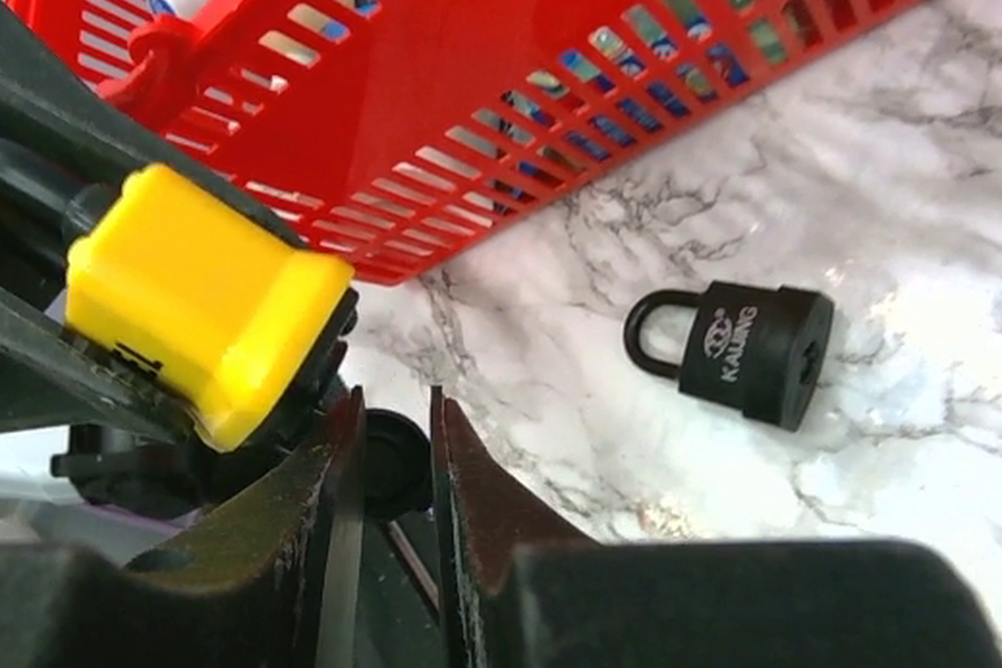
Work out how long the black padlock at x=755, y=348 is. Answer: 8.5 cm.
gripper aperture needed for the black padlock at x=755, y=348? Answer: 5.0 cm.
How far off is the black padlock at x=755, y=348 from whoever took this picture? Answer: 30.2 cm.
